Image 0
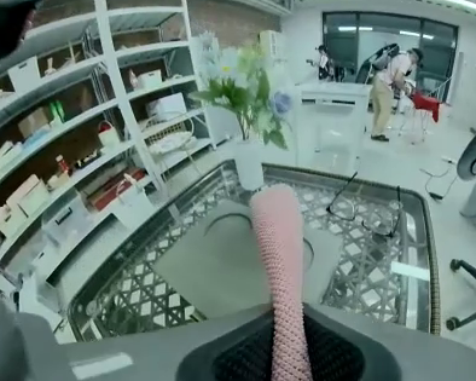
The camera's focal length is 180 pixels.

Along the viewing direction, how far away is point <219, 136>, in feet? about 9.2 feet
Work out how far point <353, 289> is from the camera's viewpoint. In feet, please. about 0.7 feet
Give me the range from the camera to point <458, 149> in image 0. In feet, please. about 4.8 feet
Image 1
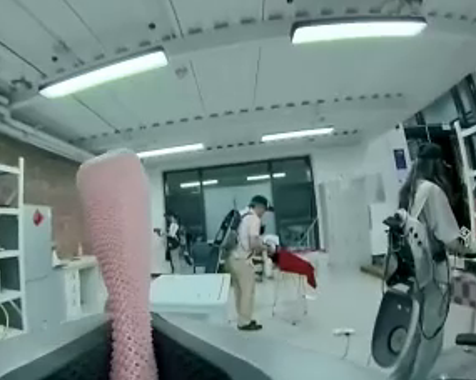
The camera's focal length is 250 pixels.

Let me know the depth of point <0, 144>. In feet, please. about 7.1 feet
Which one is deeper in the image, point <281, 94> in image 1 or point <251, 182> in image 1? point <251, 182> in image 1
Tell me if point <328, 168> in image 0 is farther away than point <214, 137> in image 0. no
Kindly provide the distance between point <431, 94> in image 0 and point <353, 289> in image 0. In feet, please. about 18.9 feet
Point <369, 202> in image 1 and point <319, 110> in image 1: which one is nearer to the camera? point <319, 110> in image 1
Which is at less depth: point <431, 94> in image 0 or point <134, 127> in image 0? point <134, 127> in image 0
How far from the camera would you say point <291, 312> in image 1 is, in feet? about 10.5 feet
